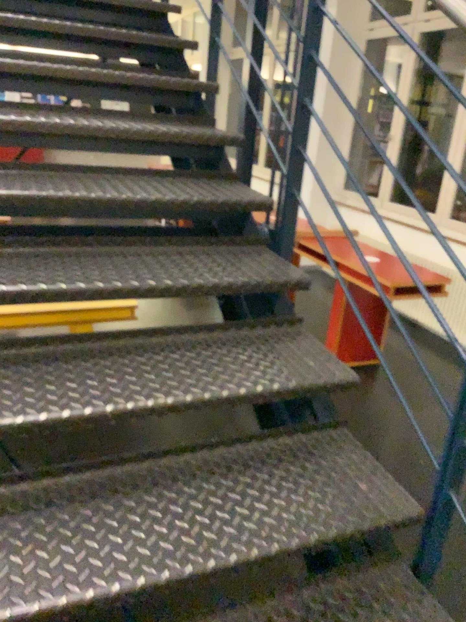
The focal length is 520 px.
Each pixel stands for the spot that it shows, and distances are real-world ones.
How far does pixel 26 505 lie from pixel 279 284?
858 mm

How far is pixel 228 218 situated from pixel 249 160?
0.98 ft

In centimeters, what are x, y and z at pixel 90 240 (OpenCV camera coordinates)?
(-44, -20, 163)

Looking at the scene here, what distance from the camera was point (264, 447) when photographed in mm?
1315

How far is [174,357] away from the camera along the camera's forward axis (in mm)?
1330

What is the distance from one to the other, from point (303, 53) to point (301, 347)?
36.4 inches

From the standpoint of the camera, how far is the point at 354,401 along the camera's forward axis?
3.57m

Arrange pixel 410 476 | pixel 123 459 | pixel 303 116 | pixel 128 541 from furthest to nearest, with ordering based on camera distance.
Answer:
pixel 410 476 > pixel 303 116 > pixel 123 459 > pixel 128 541

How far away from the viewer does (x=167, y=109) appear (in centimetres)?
211

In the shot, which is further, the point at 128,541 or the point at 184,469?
the point at 184,469

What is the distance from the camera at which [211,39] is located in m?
2.24

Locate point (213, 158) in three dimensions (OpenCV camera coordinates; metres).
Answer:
(-0.07, -0.54, 1.92)

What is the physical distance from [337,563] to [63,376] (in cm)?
80

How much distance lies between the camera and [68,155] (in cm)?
173

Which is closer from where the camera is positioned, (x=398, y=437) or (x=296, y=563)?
(x=296, y=563)

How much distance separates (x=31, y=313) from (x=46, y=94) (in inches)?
75.3

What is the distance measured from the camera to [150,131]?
1.82 m

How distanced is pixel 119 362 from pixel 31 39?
158cm

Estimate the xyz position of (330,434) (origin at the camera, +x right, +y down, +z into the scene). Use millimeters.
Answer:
(259, 345, 1384)

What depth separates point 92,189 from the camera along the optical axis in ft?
5.42

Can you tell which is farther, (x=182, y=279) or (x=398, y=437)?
(x=398, y=437)

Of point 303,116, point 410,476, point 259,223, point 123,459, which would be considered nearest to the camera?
point 123,459

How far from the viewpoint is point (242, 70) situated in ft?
6.68
